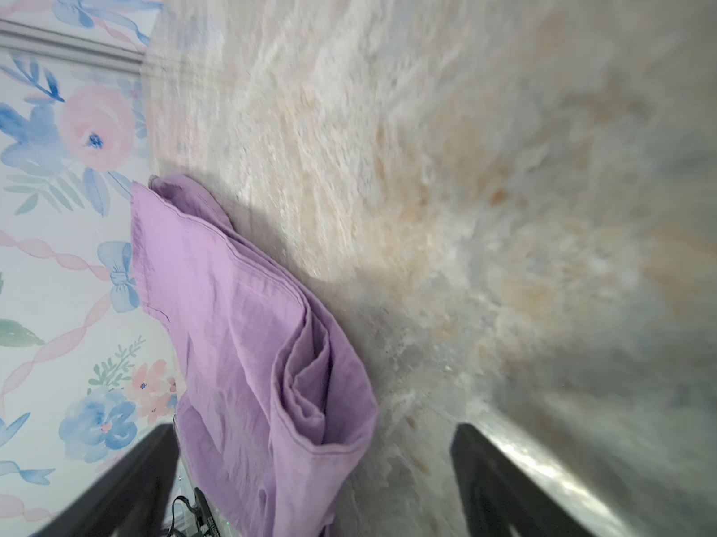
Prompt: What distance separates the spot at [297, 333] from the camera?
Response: The depth is 0.161 metres.

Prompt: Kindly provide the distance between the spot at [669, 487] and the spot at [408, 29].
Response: 0.145 metres

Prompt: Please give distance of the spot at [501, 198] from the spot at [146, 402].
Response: Around 0.792 metres.

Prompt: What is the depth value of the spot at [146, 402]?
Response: It's about 0.617 metres away.

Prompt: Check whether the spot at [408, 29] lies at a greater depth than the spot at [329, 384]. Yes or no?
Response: no

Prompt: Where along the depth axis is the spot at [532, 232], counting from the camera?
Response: Its depth is about 0.094 metres.

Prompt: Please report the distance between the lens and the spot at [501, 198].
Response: Roughly 0.099 metres from the viewpoint.

